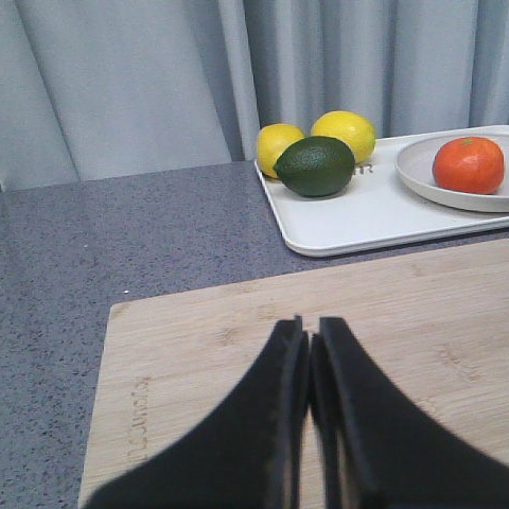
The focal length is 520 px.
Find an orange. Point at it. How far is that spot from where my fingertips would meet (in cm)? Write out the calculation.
Where the fingertips would meet: pixel (307, 381), depth: about 11.6 cm
Orange: pixel (468, 163), depth: about 51.6 cm
Forward = object depth - fingertip depth = 51.6 - 11.6 = 40.0 cm
Right of the fingertips: about 15.7 cm
Down from the fingertips: about -10.1 cm
Straight-line distance = sqrt(forward^2 + right^2 + down^2) = sqrt(40.0^2 + 15.7^2 + (-10.1)^2) = 44.1 cm
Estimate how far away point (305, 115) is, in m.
0.70
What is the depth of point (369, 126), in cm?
62.2
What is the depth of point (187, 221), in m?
0.53
